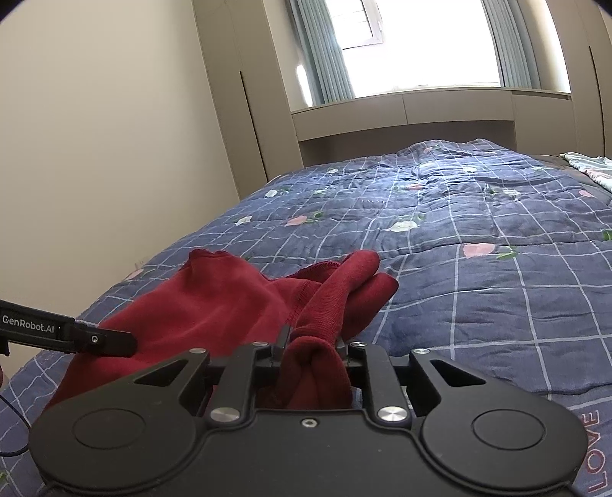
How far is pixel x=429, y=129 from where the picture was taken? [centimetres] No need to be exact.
The depth is 155 centimeters.

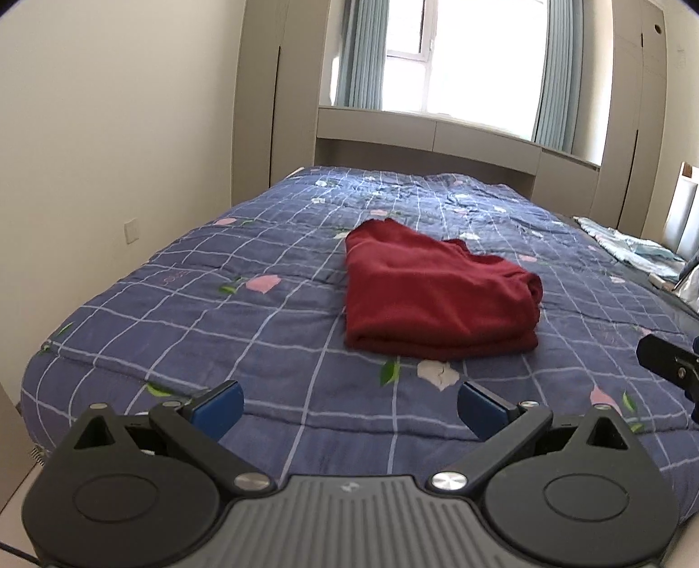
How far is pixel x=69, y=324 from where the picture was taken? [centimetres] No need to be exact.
The depth is 29 centimeters.

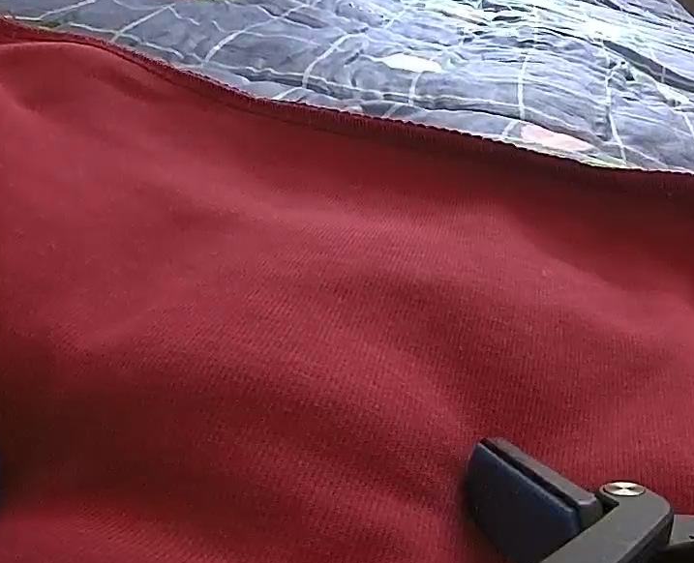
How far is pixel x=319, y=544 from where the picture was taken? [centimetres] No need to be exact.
The depth is 12 centimeters.

